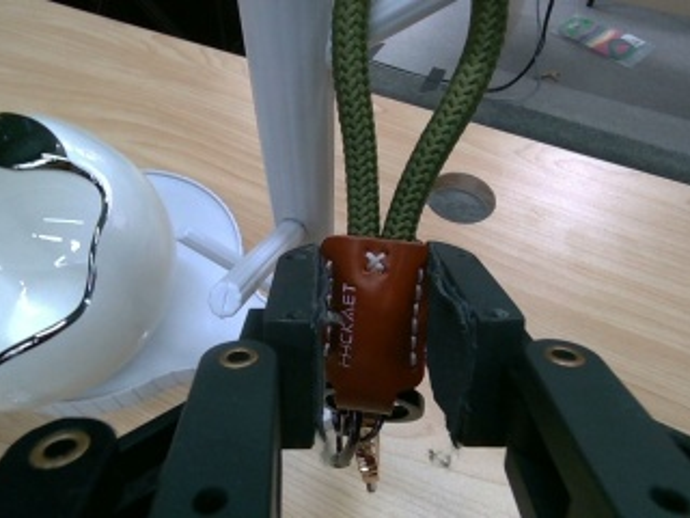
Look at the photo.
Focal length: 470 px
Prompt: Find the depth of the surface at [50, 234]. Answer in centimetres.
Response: Approximately 25.3 centimetres

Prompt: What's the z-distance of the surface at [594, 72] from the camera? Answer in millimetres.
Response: Approximately 1540 millimetres

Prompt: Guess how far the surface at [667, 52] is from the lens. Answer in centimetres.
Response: Approximately 160.9 centimetres

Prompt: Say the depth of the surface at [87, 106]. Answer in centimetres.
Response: Approximately 39.5 centimetres

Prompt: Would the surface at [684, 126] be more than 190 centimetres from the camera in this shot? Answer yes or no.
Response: No

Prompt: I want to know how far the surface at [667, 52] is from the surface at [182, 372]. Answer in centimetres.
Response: Approximately 196.0 centimetres

